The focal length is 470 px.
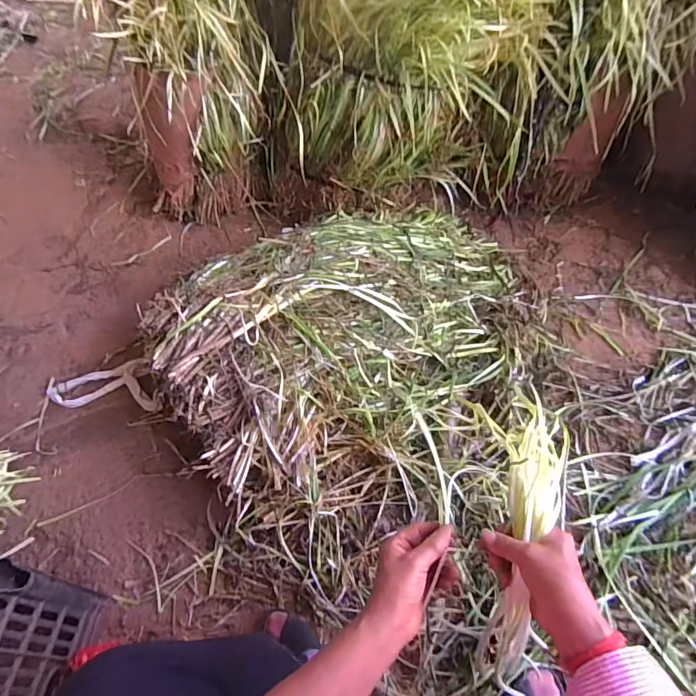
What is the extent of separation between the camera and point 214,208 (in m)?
1.259

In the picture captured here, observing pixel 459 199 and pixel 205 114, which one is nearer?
pixel 205 114

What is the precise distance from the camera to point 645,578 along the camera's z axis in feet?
2.436

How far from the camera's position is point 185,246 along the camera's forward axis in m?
1.256

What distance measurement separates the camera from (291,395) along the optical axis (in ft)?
2.796

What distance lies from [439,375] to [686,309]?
1.848 ft

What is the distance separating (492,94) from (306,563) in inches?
38.89

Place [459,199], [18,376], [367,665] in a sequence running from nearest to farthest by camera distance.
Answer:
[367,665] < [18,376] < [459,199]

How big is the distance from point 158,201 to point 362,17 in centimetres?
70.7

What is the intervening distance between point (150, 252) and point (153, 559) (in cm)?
78.1

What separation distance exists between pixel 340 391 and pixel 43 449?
0.639m

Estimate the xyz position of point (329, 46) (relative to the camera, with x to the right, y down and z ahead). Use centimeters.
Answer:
(-3.7, -59.0, 93.4)

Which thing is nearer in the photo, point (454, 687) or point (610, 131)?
point (454, 687)

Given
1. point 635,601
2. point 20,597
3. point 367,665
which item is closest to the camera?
point 367,665

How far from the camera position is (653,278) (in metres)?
1.060

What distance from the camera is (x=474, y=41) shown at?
0.831 m

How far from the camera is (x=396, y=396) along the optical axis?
90.1 cm

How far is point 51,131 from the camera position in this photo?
155.8 cm

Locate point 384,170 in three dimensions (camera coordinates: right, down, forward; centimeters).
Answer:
(8.0, -39.4, 105.6)

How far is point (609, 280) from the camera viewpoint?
3.507ft

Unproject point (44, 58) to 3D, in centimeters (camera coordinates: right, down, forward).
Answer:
(-115.0, -109.6, 180.7)

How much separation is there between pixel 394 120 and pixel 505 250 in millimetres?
402
